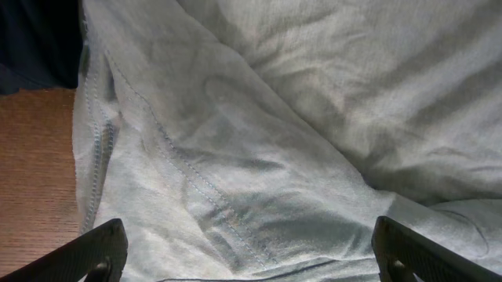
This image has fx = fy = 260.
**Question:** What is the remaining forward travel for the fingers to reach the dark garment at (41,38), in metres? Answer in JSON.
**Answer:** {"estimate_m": 0.037}

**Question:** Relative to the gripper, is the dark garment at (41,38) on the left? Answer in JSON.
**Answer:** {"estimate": true}

